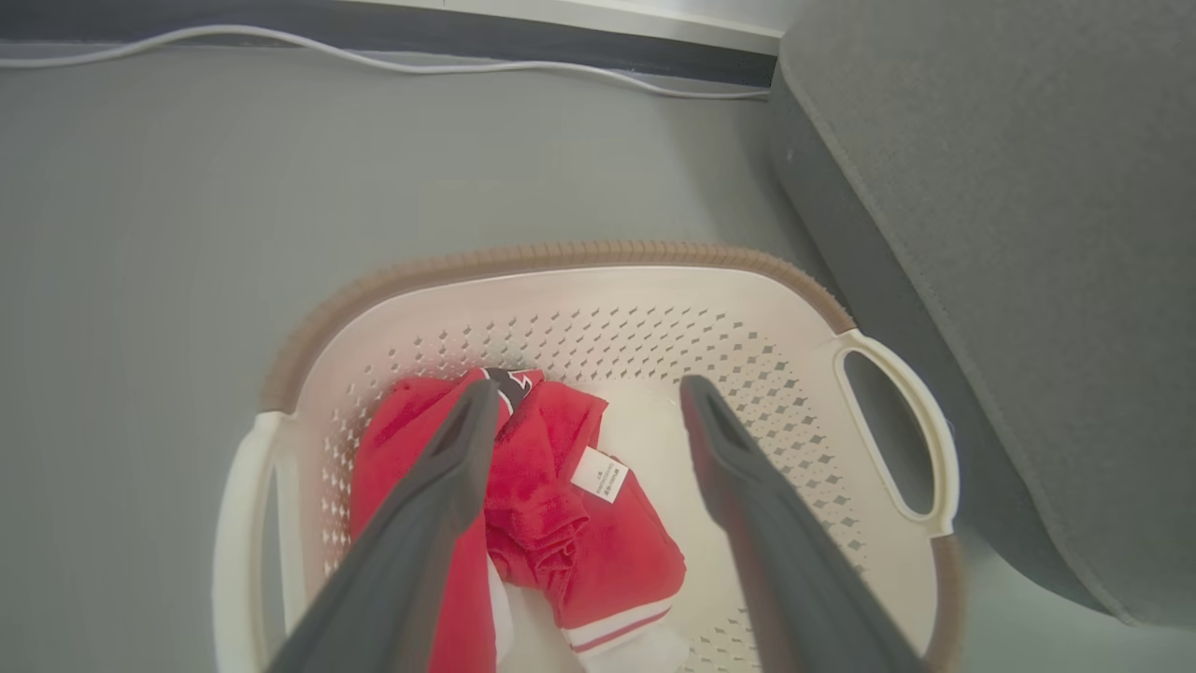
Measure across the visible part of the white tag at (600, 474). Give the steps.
Real size ≈ 2.7 cm
Edges: (578, 464), (622, 484)
Size in pixels = √((622 − 578)² + (484 − 464)²) = 48 px
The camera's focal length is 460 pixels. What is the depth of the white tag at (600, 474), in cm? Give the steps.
Depth = focal length × real size / size in pixels = 460 × 2.7 / 48 = 25.9 cm
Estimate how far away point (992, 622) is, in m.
0.41
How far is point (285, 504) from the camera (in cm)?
17.3
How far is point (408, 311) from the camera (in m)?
0.21
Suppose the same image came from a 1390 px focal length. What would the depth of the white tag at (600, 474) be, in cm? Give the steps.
Depth = focal length × real size / size in pixels = 1390 × 2.7 / 48 = 78.2 cm
